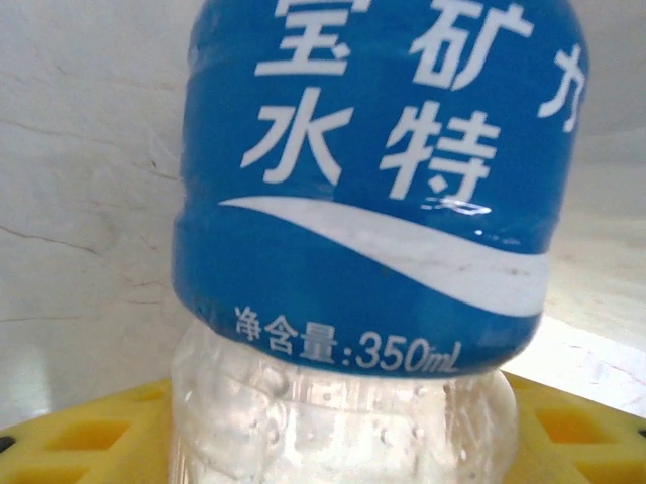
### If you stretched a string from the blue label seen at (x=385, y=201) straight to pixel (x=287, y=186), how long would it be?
1.4 cm

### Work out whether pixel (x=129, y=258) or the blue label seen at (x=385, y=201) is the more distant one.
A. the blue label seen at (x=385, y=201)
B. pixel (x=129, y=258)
B. pixel (x=129, y=258)

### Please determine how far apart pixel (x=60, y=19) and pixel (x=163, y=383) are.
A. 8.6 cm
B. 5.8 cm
A. 8.6 cm

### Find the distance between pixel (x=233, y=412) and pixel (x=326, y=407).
1.6 cm

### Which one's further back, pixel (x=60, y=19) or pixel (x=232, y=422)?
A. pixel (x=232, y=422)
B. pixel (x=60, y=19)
B. pixel (x=60, y=19)

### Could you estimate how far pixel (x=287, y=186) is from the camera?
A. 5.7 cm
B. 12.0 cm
A. 5.7 cm

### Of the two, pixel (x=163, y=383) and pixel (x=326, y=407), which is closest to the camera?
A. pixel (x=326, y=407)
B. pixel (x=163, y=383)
A. pixel (x=326, y=407)

